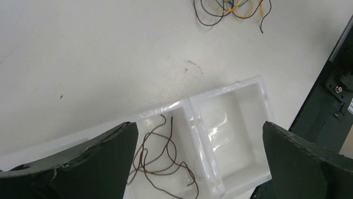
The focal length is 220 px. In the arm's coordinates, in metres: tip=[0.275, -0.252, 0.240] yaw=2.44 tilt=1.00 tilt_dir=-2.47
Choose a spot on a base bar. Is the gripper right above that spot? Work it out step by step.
Base bar: pixel (337, 93)
Spot straight below the gripper: (162, 123)
Offset right in the image: about 0.381 m
Offset up in the image: about 0.067 m
Image right, in the arm's axes = (cos(yaw), sin(yaw)) = (cos(2.44), sin(2.44)) = (-0.764, 0.645)
Image up, in the arm's axes = (-sin(yaw), cos(yaw)) = (-0.645, -0.764)
Move = offset right * image right + offset up * image up = 0.381 * (-0.764, 0.645) + 0.067 * (-0.645, -0.764) = (-0.334, 0.195) m
New position = tip + move = (0.275, -0.252) + (-0.334, 0.195) = (-0.059, -0.057) m
Length of the move = sqrt((-0.334)^2 + 0.195^2) = 0.387 m
Lined up (within 0.02 m)? 0.387 >= 0.02, so no
